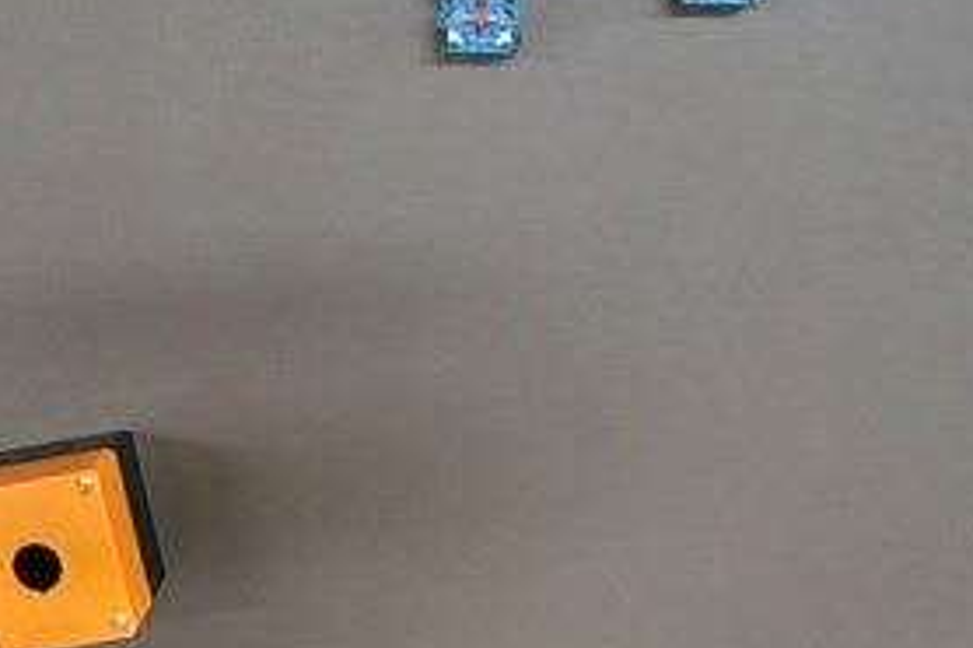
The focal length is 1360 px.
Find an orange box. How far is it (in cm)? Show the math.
Location: (50, 523)
Opposite edges: (30, 449), (75, 647)
Span in the image = √((75 − 30)² + (647 − 449)²) = 203 px
Real span ≈ 8.9 cm
Depth = focal length × real span ÷ span in the image = 1360 × 8.9 ÷ 203 = 59.6 cm
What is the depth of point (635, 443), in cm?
62.9
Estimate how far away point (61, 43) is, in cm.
60.0
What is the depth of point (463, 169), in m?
0.61
